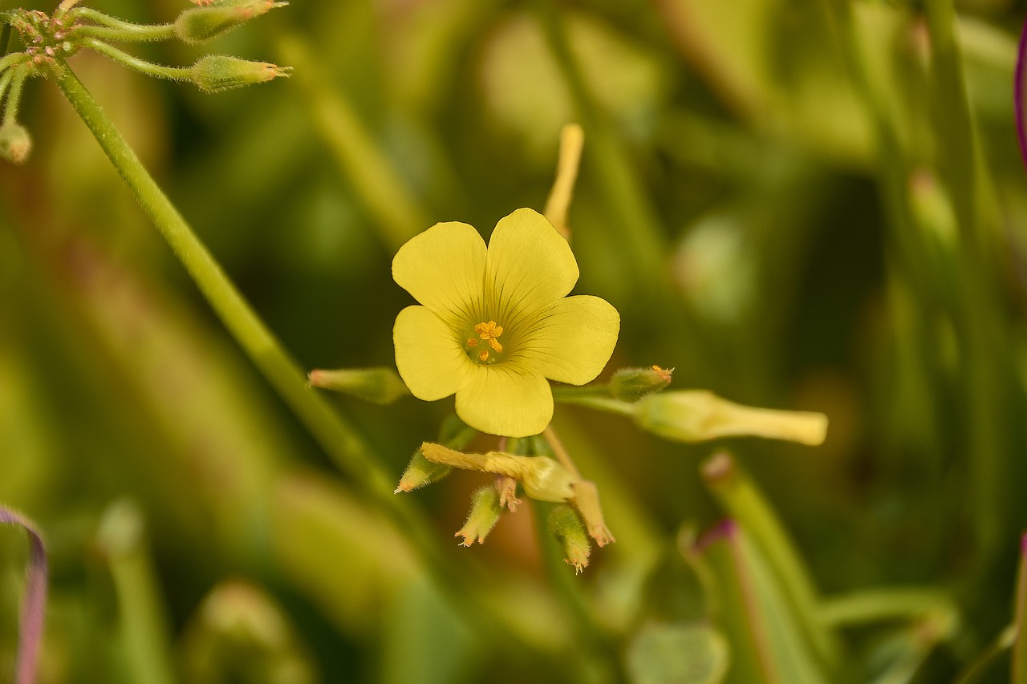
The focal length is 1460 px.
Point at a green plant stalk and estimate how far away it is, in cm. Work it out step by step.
Pixel: (288, 369)
Opposite edges: (54, 65), (558, 669)
Span in the image = √((558 − 54)² + (669 − 65)²) = 787 px
Actual span ≈ 8.8 cm
Depth = focal length × actual span / span in the image = 1460 × 8.8 / 787 = 16.3 cm
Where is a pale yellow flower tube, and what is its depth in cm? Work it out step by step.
Pixel: (722, 418)
Opposite edges: (631, 410), (827, 428)
Span in the image = √((827 − 631)² + (428 − 410)²) = 197 px
Actual span ≈ 2.2 cm
Depth = focal length × actual span / span in the image = 1460 × 2.2 / 197 = 16.3 cm
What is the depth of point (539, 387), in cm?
14.8
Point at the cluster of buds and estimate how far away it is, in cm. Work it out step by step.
Pixel: (505, 489)
Opposite edges: (415, 454), (612, 536)
Span in the image = √((612 − 415)² + (536 − 454)²) = 213 px
Actual span ≈ 2.2 cm
Depth = focal length × actual span / span in the image = 1460 × 2.2 / 213 = 15.1 cm
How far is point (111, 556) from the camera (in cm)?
19.9
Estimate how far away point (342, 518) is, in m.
0.22
